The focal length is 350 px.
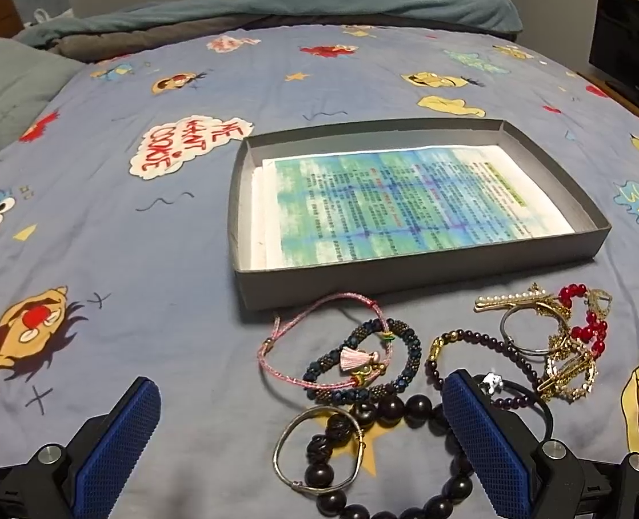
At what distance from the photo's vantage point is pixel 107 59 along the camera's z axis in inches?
33.95

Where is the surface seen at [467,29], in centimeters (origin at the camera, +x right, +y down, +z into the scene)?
(52.5, -81.1, 96.0)

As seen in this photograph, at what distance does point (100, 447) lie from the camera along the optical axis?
0.065 meters

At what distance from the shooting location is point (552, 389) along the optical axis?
16.6cm

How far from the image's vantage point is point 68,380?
171mm

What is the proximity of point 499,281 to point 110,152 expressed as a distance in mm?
463

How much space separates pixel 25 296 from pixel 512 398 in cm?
38.3

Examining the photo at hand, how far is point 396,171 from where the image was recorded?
1.076 feet

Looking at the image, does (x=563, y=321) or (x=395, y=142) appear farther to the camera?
(x=395, y=142)

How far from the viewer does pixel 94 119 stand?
48.9 centimetres

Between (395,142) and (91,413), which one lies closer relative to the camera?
(91,413)

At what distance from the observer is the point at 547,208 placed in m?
0.281

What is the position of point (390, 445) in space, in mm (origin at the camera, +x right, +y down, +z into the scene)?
(38, 96, 163)

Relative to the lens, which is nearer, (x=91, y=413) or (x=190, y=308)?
(x=91, y=413)

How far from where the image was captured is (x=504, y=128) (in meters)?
0.343

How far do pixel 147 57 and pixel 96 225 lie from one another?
751mm

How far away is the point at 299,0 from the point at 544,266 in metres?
1.116

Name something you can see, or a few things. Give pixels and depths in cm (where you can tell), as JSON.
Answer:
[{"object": "tassel", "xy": [359, 361], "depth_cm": 18.7}, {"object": "plain silver bangle", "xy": [297, 480]}, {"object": "shallow grey cardboard tray", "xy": [417, 283], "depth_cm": 22.1}, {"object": "blue cartoon-print bedspread", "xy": [120, 257], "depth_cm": 26.2}, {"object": "dark blue beaded bracelet", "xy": [406, 360]}, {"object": "large dark wooden bead bracelet", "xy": [408, 514]}]
